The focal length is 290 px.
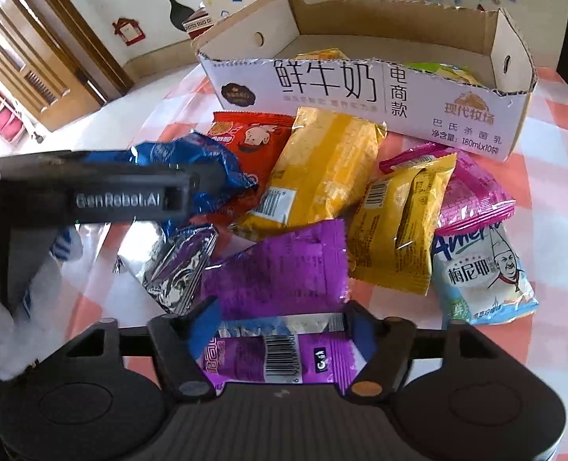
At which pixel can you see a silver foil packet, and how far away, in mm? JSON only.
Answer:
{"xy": [172, 270], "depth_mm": 191}

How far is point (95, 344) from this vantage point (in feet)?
0.235

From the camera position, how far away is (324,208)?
6.27 inches

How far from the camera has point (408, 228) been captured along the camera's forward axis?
0.140 meters

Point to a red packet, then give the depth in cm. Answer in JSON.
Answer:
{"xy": [251, 133], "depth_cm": 22.6}

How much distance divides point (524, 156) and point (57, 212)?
301 millimetres

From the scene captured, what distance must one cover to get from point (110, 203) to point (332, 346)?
4.20 inches

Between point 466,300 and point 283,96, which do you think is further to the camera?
point 283,96

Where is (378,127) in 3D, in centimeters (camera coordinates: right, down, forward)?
(6.8, -7.4, 19.4)

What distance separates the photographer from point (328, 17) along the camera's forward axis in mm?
310

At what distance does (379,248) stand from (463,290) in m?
0.053

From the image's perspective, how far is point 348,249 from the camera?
17.5 centimetres

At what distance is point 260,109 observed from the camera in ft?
0.869

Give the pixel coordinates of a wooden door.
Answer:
(35, 66)

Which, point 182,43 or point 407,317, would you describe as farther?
point 182,43

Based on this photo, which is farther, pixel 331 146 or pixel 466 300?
pixel 331 146

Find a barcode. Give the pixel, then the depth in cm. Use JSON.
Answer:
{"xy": [282, 356], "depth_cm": 12.0}

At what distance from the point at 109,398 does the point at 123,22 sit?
4.689 ft

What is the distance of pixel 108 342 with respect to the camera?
0.068 metres

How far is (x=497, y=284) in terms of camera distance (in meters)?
0.127

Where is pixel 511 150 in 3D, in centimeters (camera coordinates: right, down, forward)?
(16.6, -5.9, 15.9)
